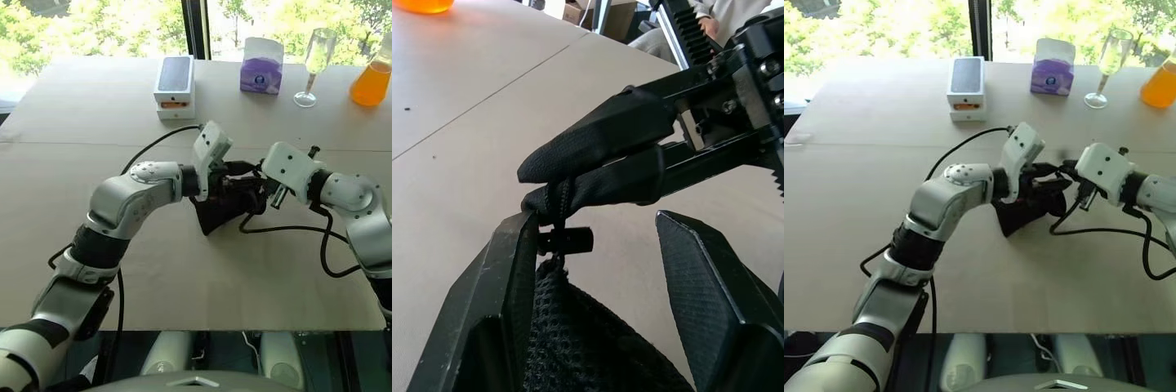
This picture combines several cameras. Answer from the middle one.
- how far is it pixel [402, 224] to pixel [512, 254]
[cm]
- About 15.9 cm
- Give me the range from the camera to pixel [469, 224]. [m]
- About 0.209 m
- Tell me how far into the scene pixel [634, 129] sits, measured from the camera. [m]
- About 0.106 m
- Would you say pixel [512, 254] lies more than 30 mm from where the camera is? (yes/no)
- Yes
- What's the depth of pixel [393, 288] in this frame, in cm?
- About 16.5 cm
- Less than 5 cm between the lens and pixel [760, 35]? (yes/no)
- No
